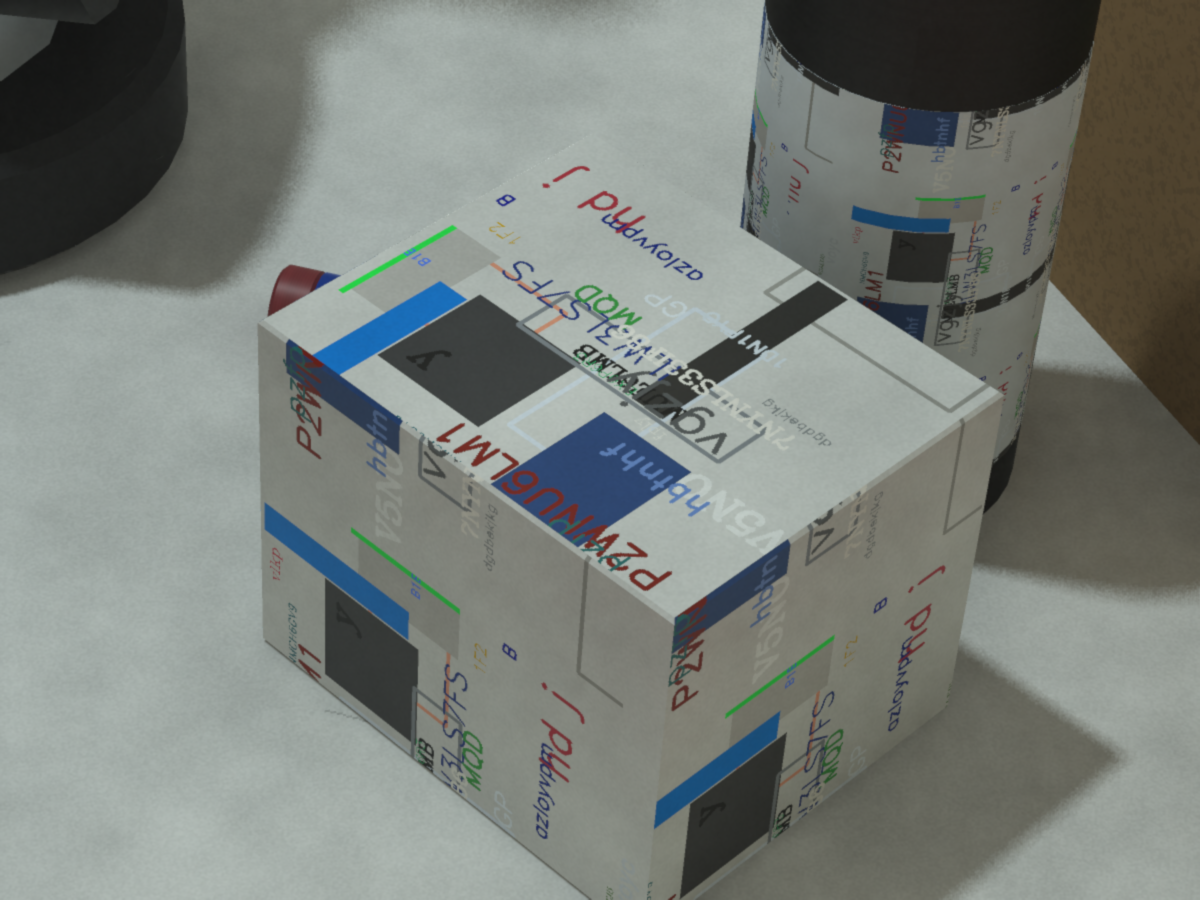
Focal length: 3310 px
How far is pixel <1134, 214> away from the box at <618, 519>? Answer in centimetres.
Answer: 20.9 cm
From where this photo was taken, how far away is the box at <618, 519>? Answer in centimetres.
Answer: 60.5 cm
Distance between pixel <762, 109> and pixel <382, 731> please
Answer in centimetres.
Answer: 15.0 cm
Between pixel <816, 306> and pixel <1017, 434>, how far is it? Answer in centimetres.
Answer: 10.3 cm
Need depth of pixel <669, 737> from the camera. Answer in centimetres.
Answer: 60.8 cm
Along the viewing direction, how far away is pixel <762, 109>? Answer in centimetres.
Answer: 68.5 cm
